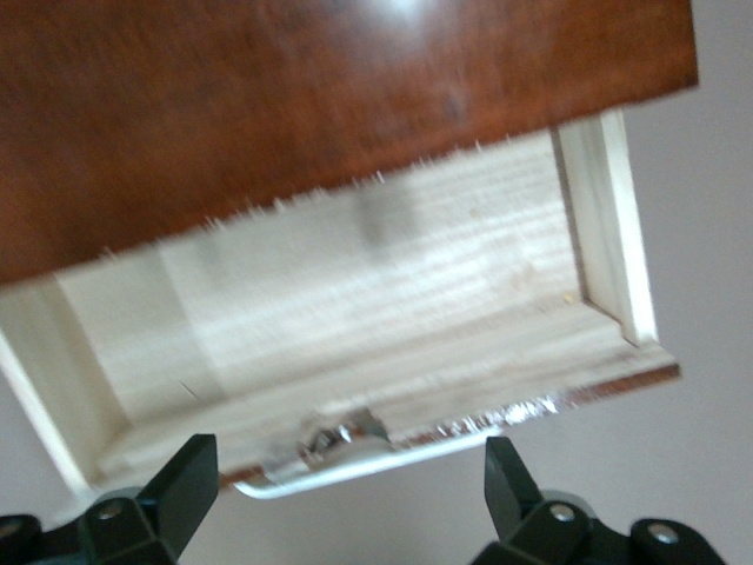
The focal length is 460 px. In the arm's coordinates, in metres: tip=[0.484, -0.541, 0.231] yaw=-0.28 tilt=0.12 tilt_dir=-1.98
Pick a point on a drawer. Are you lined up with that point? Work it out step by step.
Drawer: at (353, 317)
Where the gripper would land: (366, 347)
Gap right in the picture ≈ -0.008 m
Gap up in the picture ≈ 0.020 m
Picture right, in the arm's axes = (cos(yaw), sin(yaw)) = (cos(-0.28), sin(-0.28)) = (0.961, -0.276)
Picture up, in the arm's axes = (-sin(yaw), cos(yaw)) = (0.276, 0.961)
Move = gap right × picture right + gap up × picture up = -0.008 × (0.961, -0.276) + 0.020 × (0.276, 0.961) = (-0.002, 0.021) m
Goal = tip + move = (0.484, -0.541) + (-0.002, 0.021) = (0.482, -0.520) m
Distance to move = √((-0.002)² + 0.021²) = 0.021 m
Lined up (within 0.02 m)? 0.021 ≥ 0.02, so no
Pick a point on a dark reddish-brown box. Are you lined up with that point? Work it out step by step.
Dark reddish-brown box: at (294, 105)
Where the gripper would land: (366, 347)
Gap right in the picture ≈ -0.018 m
Gap up in the picture ≈ 0.126 m
Picture right, in the arm's axes = (cos(yaw), sin(yaw)) = (cos(-0.28), sin(-0.28)) = (0.961, -0.276)
Picture up, in the arm's axes = (-sin(yaw), cos(yaw)) = (0.276, 0.961)
Move = gap right × picture right + gap up × picture up = -0.018 × (0.961, -0.276) + 0.126 × (0.276, 0.961) = (0.017, 0.126) m
Goal = tip + move = (0.484, -0.541) + (0.017, 0.126) = (0.501, -0.415) m
Distance to move = √(0.017² + 0.126²) = 0.127 m
Lined up (within 0.02 m)? 0.127 ≥ 0.02, so no
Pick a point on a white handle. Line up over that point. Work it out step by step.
White handle: at (353, 462)
Where the gripper would land: (366, 347)
Gap right in the picture ≈ -0.005 m
Gap up in the picture ≈ -0.039 m
Picture right, in the arm's axes = (cos(yaw), sin(yaw)) = (cos(-0.28), sin(-0.28)) = (0.961, -0.276)
Picture up, in the arm's axes = (-sin(yaw), cos(yaw)) = (0.276, 0.961)
Move = gap right × picture right + gap up × picture up = -0.005 × (0.961, -0.276) + (-0.039) × (0.276, 0.961) = (-0.016, -0.036) m
Goal = tip + move = (0.484, -0.541) + (-0.016, -0.036) = (0.468, -0.577) m
Distance to move = √((-0.016)² + (-0.036)²) = 0.039 m
Lined up already (within 0.02 m)? 0.039 ≥ 0.02, so no
